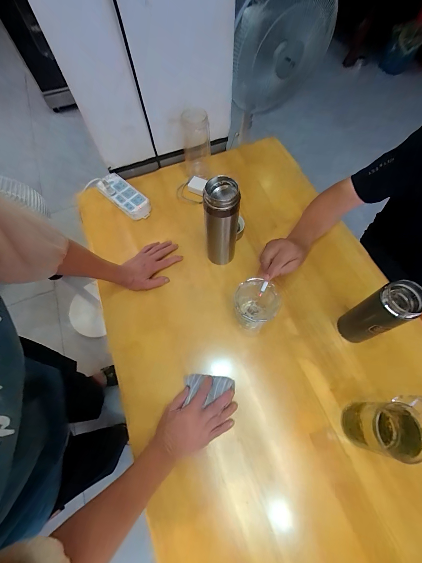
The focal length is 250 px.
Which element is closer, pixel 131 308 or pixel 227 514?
pixel 227 514

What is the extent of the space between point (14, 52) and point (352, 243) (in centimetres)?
278.0

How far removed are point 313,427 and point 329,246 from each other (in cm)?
42.4

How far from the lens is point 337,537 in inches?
17.17

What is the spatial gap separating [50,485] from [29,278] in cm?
41.1

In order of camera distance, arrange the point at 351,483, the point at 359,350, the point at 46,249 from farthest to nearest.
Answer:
1. the point at 359,350
2. the point at 351,483
3. the point at 46,249

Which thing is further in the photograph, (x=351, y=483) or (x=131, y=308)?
(x=131, y=308)

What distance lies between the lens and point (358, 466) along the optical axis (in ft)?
1.555

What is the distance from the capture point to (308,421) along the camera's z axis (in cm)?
51.1

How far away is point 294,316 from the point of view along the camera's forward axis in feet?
1.983

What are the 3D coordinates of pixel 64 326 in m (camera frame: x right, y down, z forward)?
(-0.754, 0.230, 1.306)

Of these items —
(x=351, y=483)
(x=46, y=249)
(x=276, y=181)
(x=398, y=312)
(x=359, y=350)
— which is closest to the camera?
(x=46, y=249)

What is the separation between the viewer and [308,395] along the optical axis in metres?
0.530

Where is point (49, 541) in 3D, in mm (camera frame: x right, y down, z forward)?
(-167, 270, 264)

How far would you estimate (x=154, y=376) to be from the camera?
1.856ft

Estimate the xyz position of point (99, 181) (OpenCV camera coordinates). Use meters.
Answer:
(-0.317, -0.284, 0.722)

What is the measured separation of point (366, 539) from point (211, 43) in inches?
39.64

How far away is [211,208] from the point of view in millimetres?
491

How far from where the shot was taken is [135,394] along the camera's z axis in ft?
1.775

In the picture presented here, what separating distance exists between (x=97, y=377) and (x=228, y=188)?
3.655 feet

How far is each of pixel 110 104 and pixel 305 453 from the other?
0.897 meters

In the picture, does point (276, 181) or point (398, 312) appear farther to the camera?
point (276, 181)

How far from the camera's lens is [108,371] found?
122.5 cm
